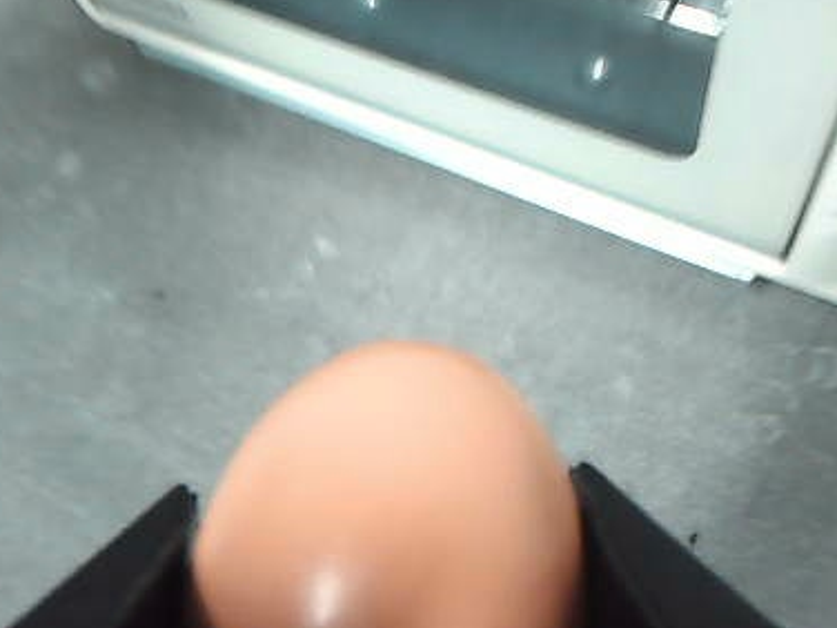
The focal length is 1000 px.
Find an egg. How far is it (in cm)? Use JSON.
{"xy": [386, 620], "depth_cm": 8.9}
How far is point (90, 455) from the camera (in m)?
0.373
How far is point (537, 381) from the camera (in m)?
0.357
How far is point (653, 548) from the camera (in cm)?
9.9
